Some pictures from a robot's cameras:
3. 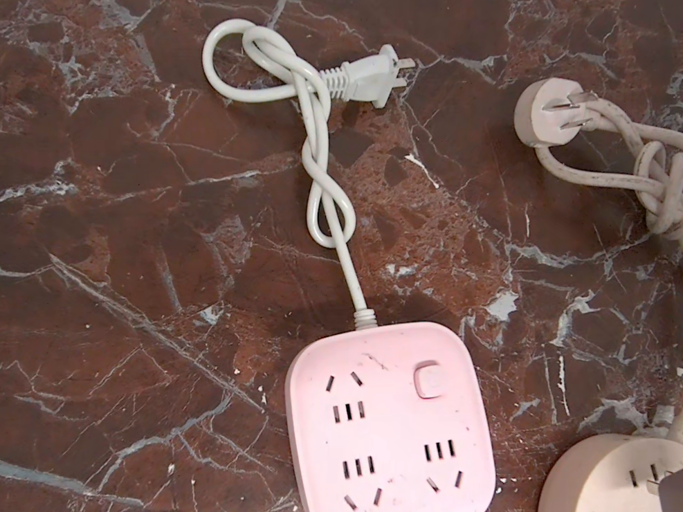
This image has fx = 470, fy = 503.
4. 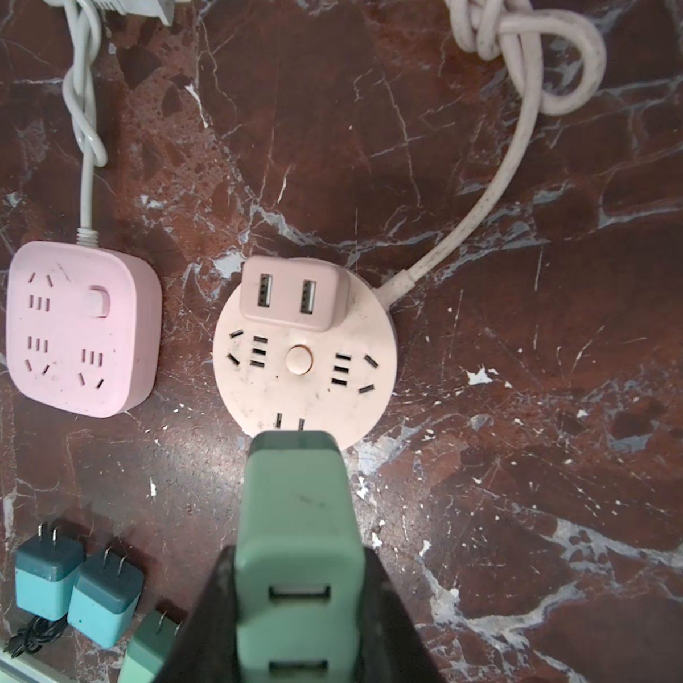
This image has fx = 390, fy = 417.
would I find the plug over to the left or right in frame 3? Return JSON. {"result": "right"}
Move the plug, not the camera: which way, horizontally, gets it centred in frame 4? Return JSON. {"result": "right"}
